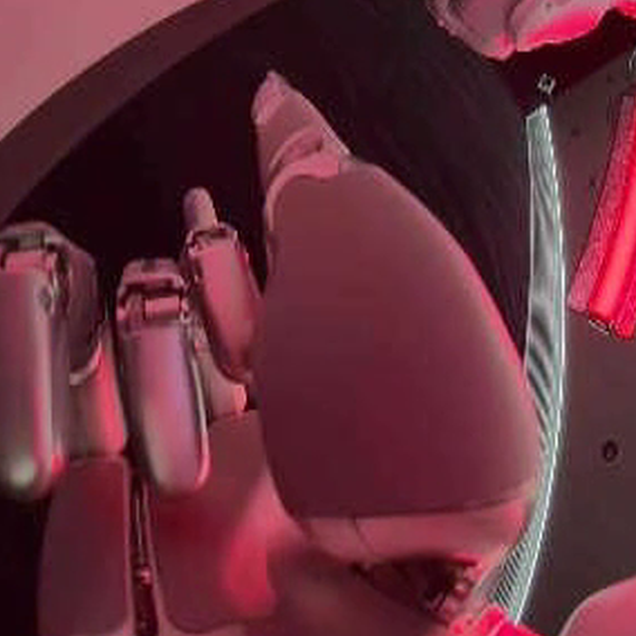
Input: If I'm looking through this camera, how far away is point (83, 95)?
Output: 18.8 centimetres.
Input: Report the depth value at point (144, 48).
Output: 21.7 centimetres.
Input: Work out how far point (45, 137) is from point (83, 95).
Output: 4.8 centimetres.
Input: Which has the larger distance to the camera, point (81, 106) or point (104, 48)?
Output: Point (81, 106).
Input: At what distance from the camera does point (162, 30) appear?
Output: 21.8 centimetres.
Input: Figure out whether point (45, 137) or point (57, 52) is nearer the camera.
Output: Point (57, 52).
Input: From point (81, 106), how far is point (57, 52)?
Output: 9.1 centimetres.
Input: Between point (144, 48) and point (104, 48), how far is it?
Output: 7.7 centimetres.
